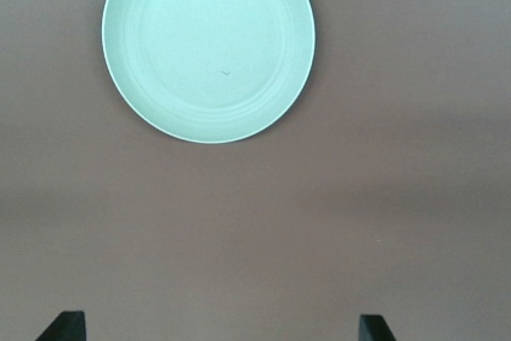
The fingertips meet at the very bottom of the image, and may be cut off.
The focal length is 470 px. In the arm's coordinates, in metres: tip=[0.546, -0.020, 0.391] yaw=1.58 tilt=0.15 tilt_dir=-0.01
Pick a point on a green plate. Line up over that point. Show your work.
Green plate: at (208, 34)
Spot straight below the gripper: (244, 120)
Error right in the picture ≈ -0.038 m
Error up in the picture ≈ 0.096 m
Picture right, in the arm's axes = (cos(yaw), sin(yaw)) = (cos(1.58), sin(1.58)) = (-0.009, 1.000)
Picture up, in the arm's axes = (-sin(yaw), cos(yaw)) = (-1.000, -0.009)
Move = error right * picture right + error up * picture up = -0.038 * (-0.009, 1.000) + 0.096 * (-1.000, -0.009) = (-0.096, -0.039) m
Goal = tip + move = (0.546, -0.020) + (-0.096, -0.039) = (0.450, -0.059) m
Length of the move = sqrt((-0.096)^2 + (-0.039)^2) = 0.104 m
Already lined up (within 0.02 m)? 0.104 >= 0.02, so no
